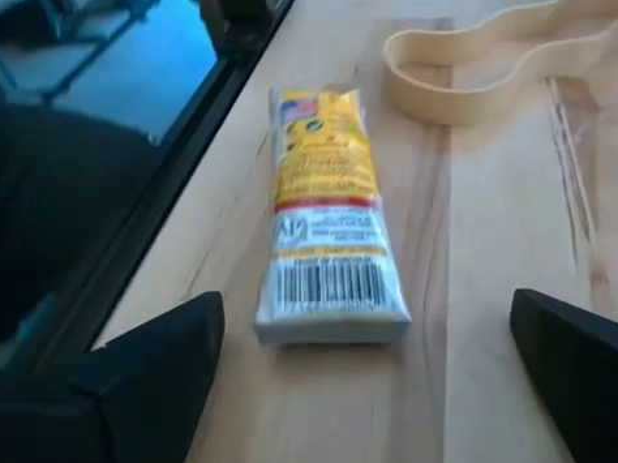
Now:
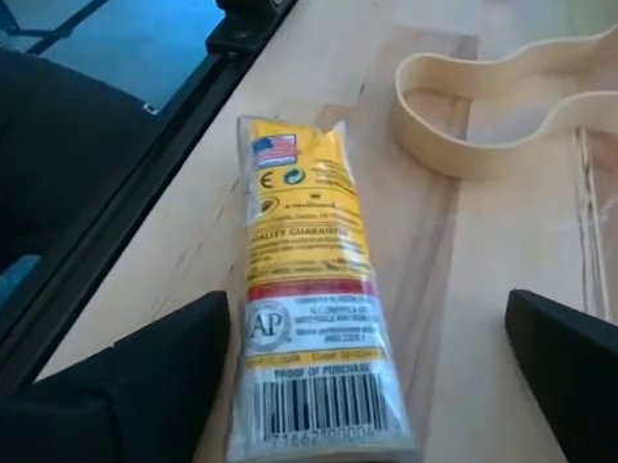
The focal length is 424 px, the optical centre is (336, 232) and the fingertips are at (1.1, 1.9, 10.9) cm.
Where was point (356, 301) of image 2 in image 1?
[363, 212]
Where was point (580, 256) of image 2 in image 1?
[560, 170]
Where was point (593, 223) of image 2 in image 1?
[568, 145]
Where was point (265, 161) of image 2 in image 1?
[291, 116]
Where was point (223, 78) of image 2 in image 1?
[234, 76]
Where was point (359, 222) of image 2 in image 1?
[367, 159]
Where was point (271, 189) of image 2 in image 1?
[295, 135]
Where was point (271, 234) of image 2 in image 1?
[294, 165]
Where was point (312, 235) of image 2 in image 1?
[327, 165]
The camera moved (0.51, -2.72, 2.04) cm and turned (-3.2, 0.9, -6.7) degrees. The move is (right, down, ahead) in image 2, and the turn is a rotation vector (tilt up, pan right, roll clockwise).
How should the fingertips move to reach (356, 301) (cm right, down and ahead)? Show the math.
In image 1: (363, 212)
Lens distortion: small
With the camera's turn undone = (363, 212) rotated by (3.2, -0.9, 6.7) degrees = (360, 191)
Shift in y = 191 − 301 = -110 px
Pixels from centre = 191 − 232 = -41 px
Depth = (focal length × move down − pixels from centre × move ahead) / shift = (424 × (-2.72) − (-41) × 2.04) / (-110) = (-1153.28 − (-83.64)) / (-110) = -1069.64 / (-110) = 9.7 cm
Right of the camera = (x − centre x) × depth / focal length = (356 − 336) × 9.7 / 424 = 0.5 cm
Down from the camera = (y − centre y) × depth / focal length = (301 − 232) × 9.7 / 424 = 1.6 cm
Offset = (right, down, depth) − fingertips = (0.5, 1.6, 9.7) − (1.1, 1.9, 10.9) = (-0.6, -0.3, -1.2) cm
Would the fingertips close on that exact spot? yes
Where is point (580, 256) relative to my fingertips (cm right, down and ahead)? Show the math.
In image 1: (560, 170)
Lens distortion: small
With the camera's turn undone = (560, 170) rotated by (3.2, -0.9, 6.7) degrees = (560, 173)
Shift in y = 173 − 256 = -83 px
Pixels from centre = 173 − 232 = -59 px
Depth = (focal length × move down − pixels from centre × move ahead) / shift = (424 × (-2.72) − (-59) × 2.04) / (-83) = (-1153.28 − (-120.36)) / (-83) = -1032.92 / (-83) = 12.4 cm
Right of the camera = (x − centre x) × depth / focal length = (580 − 336) × 12.4 / 424 = 7.1 cm
Down from the camera = (y − centre y) × depth / focal length = (256 − 232) × 12.4 / 424 = 0.7 cm
Offset = (right, down, depth) − fingertips = (7.1, 0.7, 12.4) − (1.1, 1.9, 10.9) = (6.0, -1.2, 1.5) cm
Would the fingertips close on that exact spot? no
